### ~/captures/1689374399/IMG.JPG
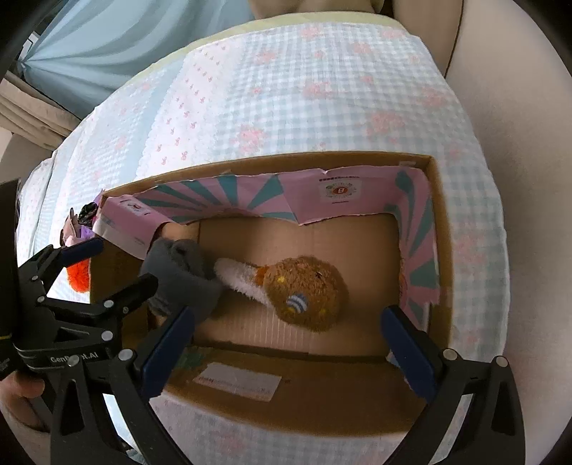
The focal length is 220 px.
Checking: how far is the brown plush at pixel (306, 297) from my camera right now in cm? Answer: 16.5 cm.
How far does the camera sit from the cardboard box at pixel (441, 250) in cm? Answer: 9.3 cm.
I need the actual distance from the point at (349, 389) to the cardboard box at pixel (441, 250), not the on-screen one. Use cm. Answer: 11.2 cm.
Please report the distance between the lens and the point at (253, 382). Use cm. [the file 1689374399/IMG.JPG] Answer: 13.9 cm.
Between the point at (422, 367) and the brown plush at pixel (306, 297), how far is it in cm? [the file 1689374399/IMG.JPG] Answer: 11.0 cm.
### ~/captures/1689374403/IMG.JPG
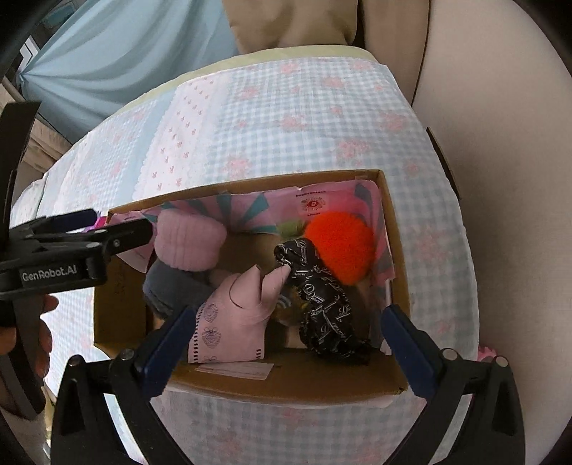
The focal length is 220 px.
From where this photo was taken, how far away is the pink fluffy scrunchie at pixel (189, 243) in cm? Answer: 18.7 cm.
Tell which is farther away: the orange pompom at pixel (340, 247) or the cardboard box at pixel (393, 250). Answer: The orange pompom.
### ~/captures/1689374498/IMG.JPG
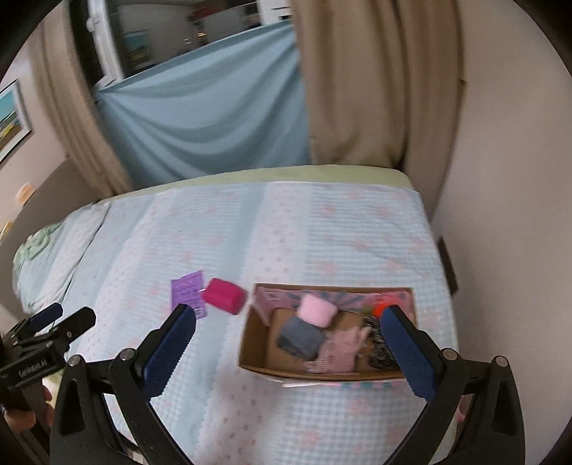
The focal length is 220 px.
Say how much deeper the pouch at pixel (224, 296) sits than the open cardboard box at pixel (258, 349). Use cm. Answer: 9.3 cm.
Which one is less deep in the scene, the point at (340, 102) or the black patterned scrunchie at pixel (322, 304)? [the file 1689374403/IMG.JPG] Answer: The black patterned scrunchie at pixel (322, 304).
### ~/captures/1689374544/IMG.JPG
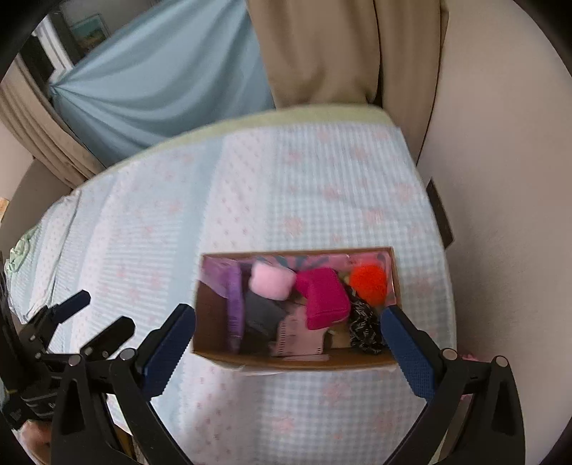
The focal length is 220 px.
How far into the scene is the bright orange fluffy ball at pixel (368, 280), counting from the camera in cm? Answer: 31.6 cm.
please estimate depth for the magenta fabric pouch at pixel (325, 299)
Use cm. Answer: 29.0 cm.
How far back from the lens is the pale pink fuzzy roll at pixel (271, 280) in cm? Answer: 32.2 cm.
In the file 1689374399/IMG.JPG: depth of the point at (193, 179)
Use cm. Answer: 14.8 cm.
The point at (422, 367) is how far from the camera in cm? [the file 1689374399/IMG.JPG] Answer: 6.2 cm.
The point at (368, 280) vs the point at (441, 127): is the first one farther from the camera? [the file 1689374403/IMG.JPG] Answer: No.
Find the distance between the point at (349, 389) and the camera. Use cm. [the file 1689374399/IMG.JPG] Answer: 12.9 cm.
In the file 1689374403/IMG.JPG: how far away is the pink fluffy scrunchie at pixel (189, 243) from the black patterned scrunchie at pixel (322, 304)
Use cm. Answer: 12.7 cm.
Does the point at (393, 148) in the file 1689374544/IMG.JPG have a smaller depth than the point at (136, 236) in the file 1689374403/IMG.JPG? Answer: No.
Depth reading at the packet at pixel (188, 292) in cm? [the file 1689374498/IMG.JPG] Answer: 55.0 cm.
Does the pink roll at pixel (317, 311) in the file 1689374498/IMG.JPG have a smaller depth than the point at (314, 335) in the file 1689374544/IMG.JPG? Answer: No.
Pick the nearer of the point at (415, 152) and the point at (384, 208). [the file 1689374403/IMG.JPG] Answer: The point at (384, 208).
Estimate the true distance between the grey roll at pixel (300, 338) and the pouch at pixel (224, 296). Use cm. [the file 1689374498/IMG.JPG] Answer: 21.0 cm.
